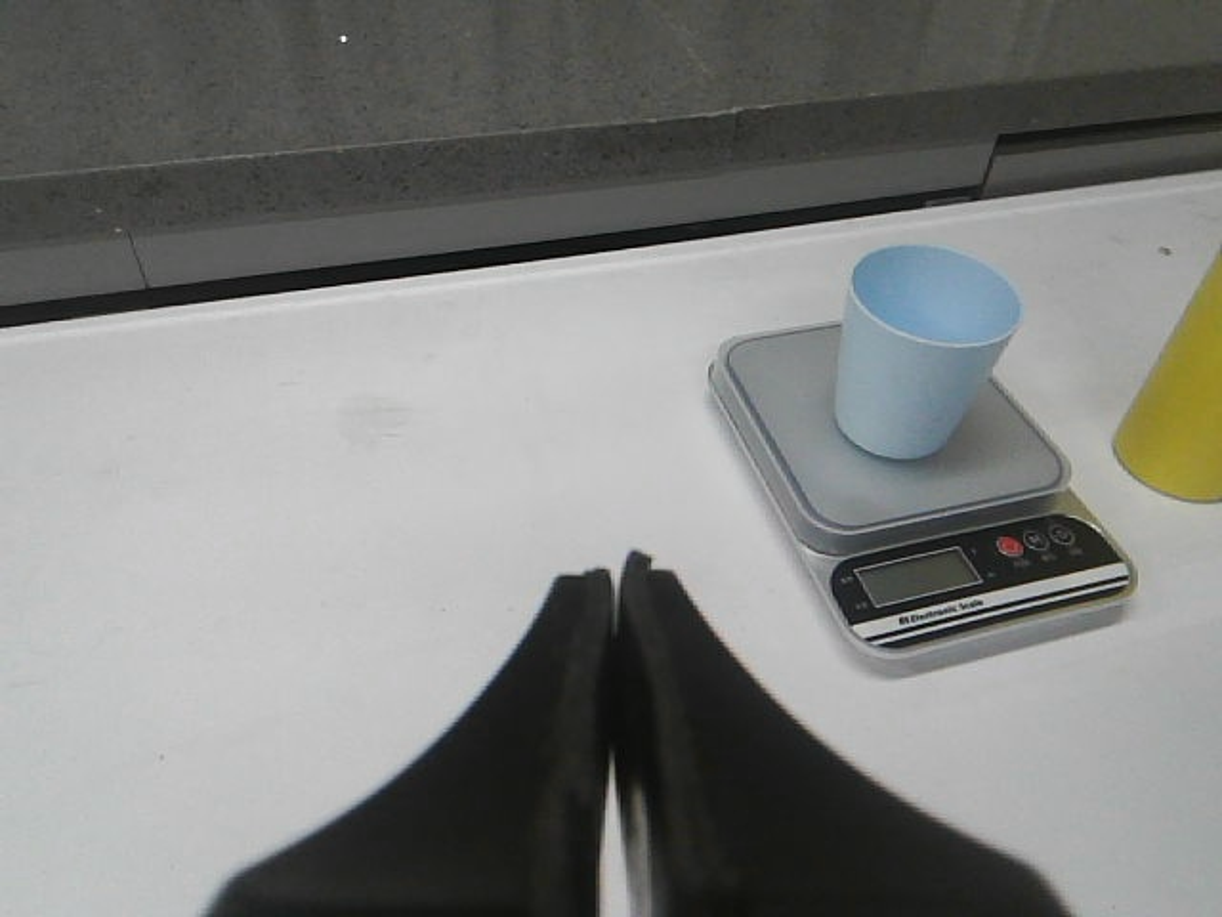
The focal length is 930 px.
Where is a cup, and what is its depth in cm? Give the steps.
Location: (930, 314)
Endpoints: (853, 440), (961, 253)
Size in the image = sqrt((961 - 853)**2 + (440 - 253)**2) = 216 px
Physical size ~ 10.0 cm
Distance = focal length * physical size / size in the image = 930 * 10.0 / 216 = 43.1 cm
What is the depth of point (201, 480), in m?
0.484
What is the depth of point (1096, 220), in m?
0.700
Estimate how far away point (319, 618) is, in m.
0.425
